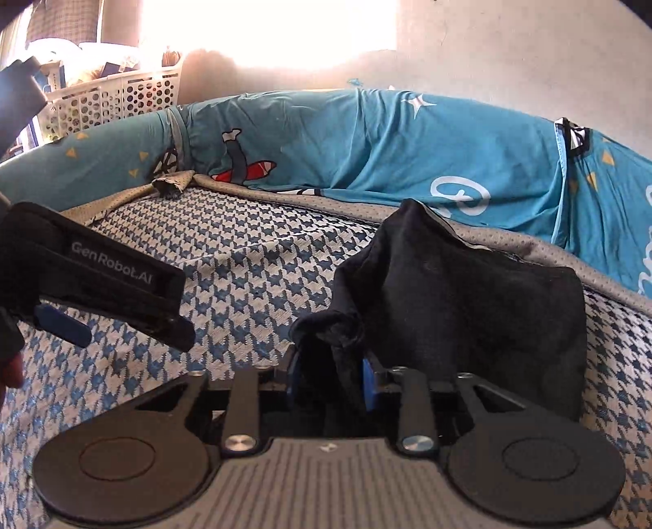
What's the range from the camera to the teal bedding at x=406, y=142 in mm? Roughly is fine. Tell me briefly. Estimated at 350 mm.
Let me know the depth of the white perforated basket at x=110, y=101. [mm] Roughly is fine. Tell me briefly. Somewhere near 433 mm.
Point x=98, y=96 and point x=82, y=233: which is further from the camera? Answer in a sentence. Point x=98, y=96 lies farther out.
Which is nearer to the camera, would you say: point x=267, y=386 or point x=116, y=177? Answer in a sentence. It looks like point x=267, y=386 is nearer.
